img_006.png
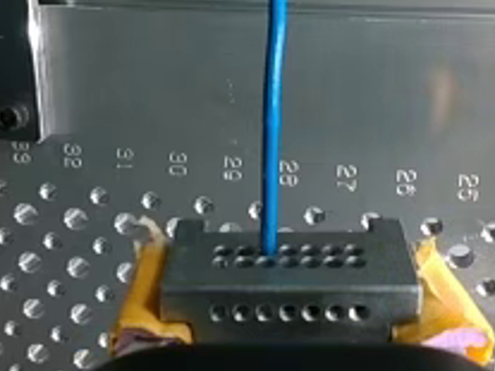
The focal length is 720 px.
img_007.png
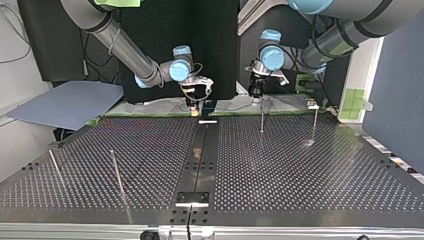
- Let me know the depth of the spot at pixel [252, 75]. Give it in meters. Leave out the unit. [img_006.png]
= 0.238
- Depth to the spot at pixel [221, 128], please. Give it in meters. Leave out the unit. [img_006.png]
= 0.247
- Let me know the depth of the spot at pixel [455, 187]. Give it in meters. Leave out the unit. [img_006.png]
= 0.235
